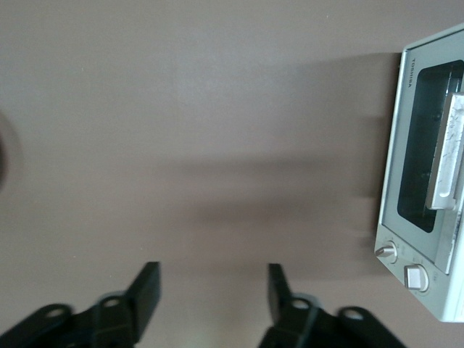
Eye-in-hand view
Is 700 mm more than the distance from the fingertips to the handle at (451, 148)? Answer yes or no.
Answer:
yes
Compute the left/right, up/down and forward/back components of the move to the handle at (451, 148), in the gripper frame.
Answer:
256 mm to the right, then 62 mm up, then 172 mm forward
